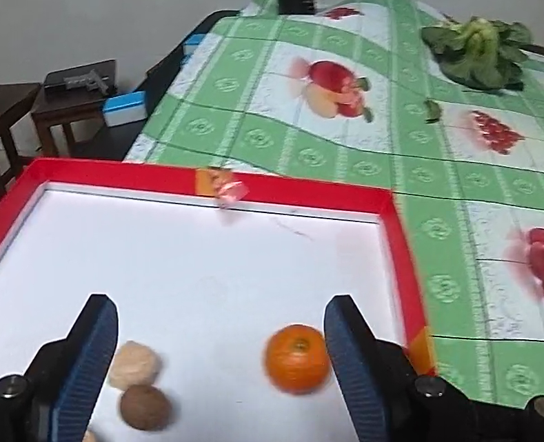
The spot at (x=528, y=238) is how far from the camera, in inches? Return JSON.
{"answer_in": 11.4}
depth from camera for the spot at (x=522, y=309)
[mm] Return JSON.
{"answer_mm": 241}
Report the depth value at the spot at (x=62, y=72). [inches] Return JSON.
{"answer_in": 47.7}
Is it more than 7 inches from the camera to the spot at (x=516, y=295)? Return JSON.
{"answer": true}
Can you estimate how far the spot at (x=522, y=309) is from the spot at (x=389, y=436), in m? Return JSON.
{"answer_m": 0.221}
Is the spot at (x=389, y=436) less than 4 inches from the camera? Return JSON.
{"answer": true}
